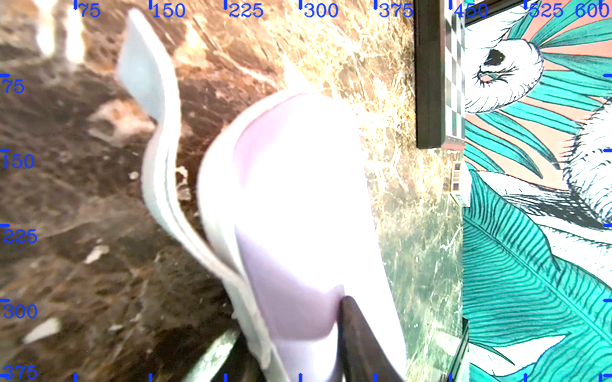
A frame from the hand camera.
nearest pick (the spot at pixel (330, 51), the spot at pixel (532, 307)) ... The spot at pixel (330, 51).
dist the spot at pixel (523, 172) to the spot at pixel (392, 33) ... 50.8 centimeters.
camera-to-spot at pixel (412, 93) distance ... 26.1 centimeters.
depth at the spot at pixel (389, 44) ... 21.3 centimeters.
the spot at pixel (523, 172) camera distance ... 48.9 centimeters.
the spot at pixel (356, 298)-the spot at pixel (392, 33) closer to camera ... The spot at pixel (356, 298).
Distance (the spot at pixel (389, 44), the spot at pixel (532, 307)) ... 62.8 centimeters.
